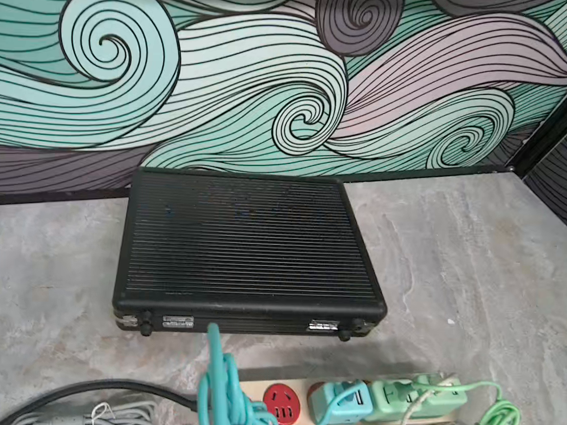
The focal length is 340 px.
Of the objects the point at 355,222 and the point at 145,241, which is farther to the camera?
the point at 355,222

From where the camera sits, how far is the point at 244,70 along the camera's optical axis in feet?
1.58

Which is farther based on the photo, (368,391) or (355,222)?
(355,222)

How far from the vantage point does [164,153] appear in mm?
511

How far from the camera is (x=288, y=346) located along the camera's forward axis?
15.83 inches

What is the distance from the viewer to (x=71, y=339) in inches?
13.09

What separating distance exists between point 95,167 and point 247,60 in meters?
0.26

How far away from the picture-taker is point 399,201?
0.63 m

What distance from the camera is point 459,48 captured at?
1.925 feet

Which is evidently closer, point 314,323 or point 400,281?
point 314,323

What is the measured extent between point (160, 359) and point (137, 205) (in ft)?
0.57

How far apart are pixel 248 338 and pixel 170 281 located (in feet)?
0.38

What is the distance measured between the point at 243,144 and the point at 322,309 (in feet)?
0.95

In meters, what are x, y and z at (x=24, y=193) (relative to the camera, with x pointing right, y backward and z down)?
(-0.390, -0.458, -0.029)

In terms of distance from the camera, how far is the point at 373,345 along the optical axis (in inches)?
17.02

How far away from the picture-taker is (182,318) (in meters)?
0.34

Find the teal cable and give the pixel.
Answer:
[219,387]

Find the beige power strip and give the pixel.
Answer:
(355, 422)

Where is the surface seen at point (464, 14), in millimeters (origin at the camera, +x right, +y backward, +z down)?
(234, -551, -248)
